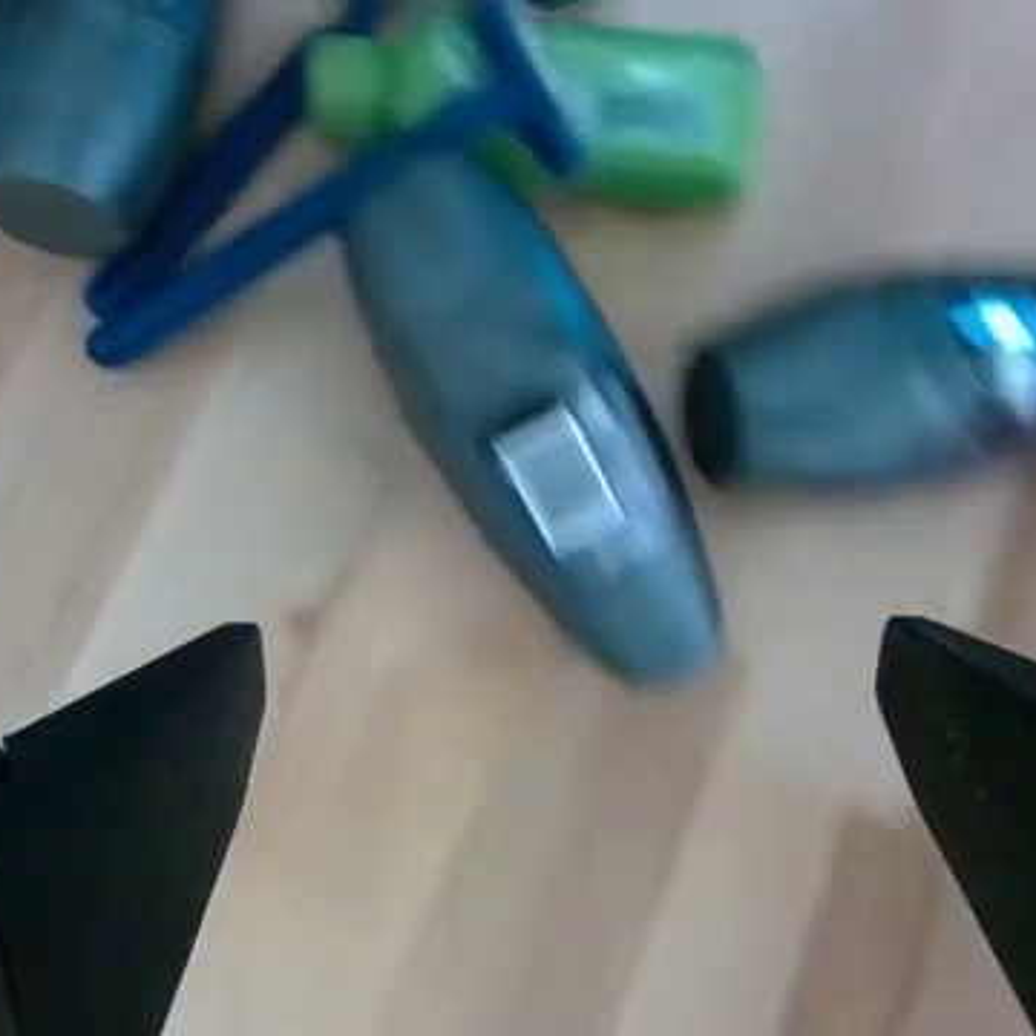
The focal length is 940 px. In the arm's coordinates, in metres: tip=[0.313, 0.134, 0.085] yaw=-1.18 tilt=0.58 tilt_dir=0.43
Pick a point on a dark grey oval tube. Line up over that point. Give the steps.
Dark grey oval tube: pixel (84, 67)
Where the gripper would land: (563, 700)
Offset right in the picture ≈ -0.094 m
Offset up in the picture ≈ 0.118 m
Picture right, in the arm's axes = (cos(yaw), sin(yaw)) = (cos(-1.18), sin(-1.18)) = (0.381, -0.925)
Picture up, in the arm's axes = (-sin(yaw), cos(yaw)) = (0.925, 0.381)
Move = offset right · picture right + offset up · picture up = -0.094 · (0.381, -0.925) + 0.118 · (0.925, 0.381) = (0.073, 0.132) m
New position = tip + move = (0.313, 0.134) + (0.073, 0.132) = (0.386, 0.266) m
Length of the move = √(0.073² + 0.132²) = 0.151 m
Lined up before the move (within 0.02 m)? 0.151 ≥ 0.02, so no
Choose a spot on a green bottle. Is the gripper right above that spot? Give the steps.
Green bottle: pixel (660, 90)
Where the gripper would land: (563, 700)
Offset right in the picture ≈ 0.020 m
Offset up in the picture ≈ 0.125 m
Picture right, in the arm's axes = (cos(yaw), sin(yaw)) = (cos(-1.18), sin(-1.18)) = (0.381, -0.925)
Picture up, in the arm's axes = (-sin(yaw), cos(yaw)) = (0.925, 0.381)
Move = offset right · picture right + offset up · picture up = 0.020 · (0.381, -0.925) + 0.125 · (0.925, 0.381) = (0.123, 0.029) m
New position = tip + move = (0.313, 0.134) + (0.123, 0.029) = (0.436, 0.163) m
Length of the move = √(0.123² + 0.029²) = 0.126 m
Lined up (within 0.02 m)? 0.126 ≥ 0.02, so no
